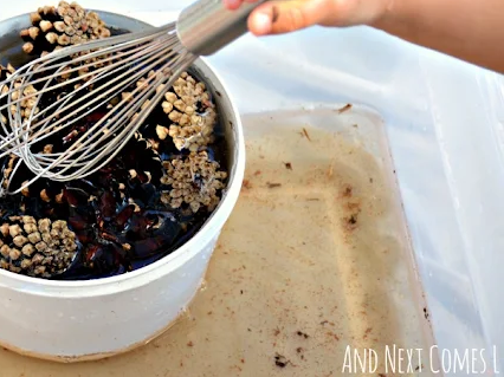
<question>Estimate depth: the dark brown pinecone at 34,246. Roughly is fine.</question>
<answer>Close to 687mm.</answer>
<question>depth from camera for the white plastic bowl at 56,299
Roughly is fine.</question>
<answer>Looks like 671mm.</answer>
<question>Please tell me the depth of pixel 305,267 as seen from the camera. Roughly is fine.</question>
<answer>Pixel 305,267 sits about 824mm away.</answer>
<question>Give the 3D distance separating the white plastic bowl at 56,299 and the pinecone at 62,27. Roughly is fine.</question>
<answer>It comes to 167mm.</answer>
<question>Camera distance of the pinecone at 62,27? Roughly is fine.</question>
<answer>The depth is 727mm.</answer>
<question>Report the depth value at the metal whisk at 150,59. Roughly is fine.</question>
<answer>About 669mm from the camera.</answer>
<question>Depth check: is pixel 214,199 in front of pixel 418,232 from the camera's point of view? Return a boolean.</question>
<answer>True</answer>
